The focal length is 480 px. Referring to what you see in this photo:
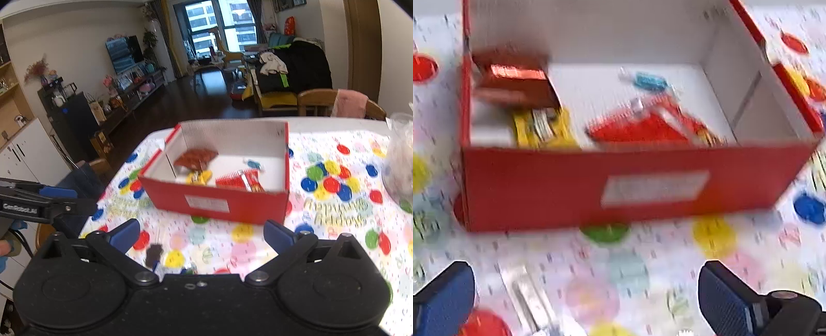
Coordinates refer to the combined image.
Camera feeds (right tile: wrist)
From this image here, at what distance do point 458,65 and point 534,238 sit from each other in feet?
0.729

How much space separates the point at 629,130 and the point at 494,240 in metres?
0.160

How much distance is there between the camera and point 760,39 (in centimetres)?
44.5

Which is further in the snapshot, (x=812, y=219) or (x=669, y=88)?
(x=669, y=88)

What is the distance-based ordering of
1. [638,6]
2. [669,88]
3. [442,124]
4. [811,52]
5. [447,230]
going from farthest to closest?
[811,52]
[669,88]
[638,6]
[442,124]
[447,230]

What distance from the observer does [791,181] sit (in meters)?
0.412

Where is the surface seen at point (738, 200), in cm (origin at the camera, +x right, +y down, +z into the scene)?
(10.5, 2.9, 41.8)

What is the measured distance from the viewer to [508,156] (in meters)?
0.298

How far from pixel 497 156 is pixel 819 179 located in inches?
13.84

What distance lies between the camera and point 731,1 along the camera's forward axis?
0.489 metres

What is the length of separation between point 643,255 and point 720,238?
0.242ft

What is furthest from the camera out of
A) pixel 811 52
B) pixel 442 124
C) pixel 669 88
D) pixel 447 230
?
pixel 811 52

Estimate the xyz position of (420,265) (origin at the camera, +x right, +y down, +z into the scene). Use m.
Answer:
(-0.150, 0.075, 0.342)

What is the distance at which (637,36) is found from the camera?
1.679ft

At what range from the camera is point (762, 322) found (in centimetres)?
10.2

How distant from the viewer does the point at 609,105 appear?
494 millimetres

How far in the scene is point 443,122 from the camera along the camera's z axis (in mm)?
436

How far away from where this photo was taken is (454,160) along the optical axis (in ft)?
1.349

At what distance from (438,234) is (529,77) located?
16.0 cm

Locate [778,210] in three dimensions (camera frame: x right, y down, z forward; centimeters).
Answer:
(15.4, 4.2, 45.1)

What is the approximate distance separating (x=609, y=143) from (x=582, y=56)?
123 mm

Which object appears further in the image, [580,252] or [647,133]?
[647,133]
